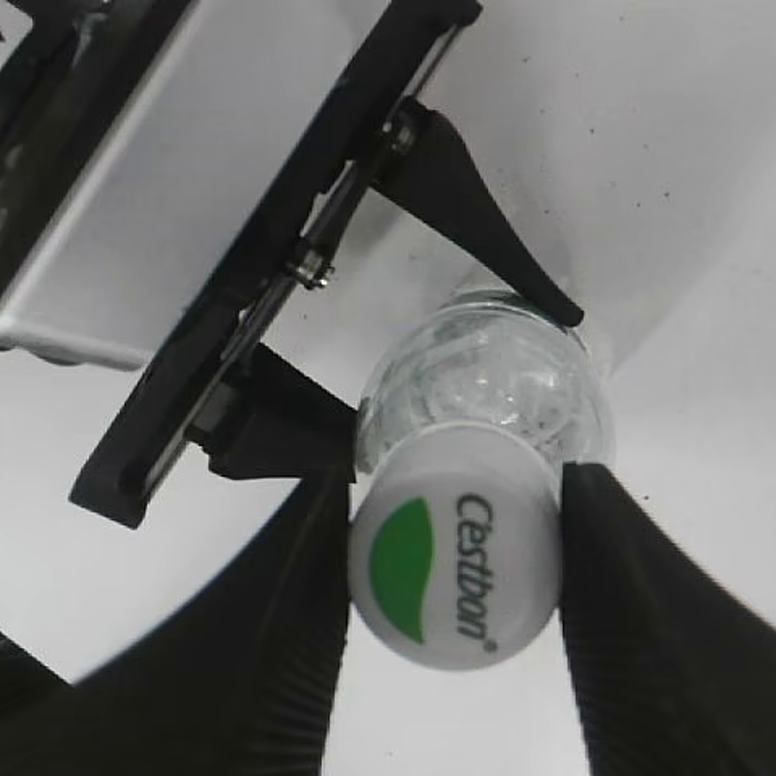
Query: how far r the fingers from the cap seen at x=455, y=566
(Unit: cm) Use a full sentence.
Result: The cap seen at x=455, y=566 sits 1.2 cm from the gripper's fingertips.
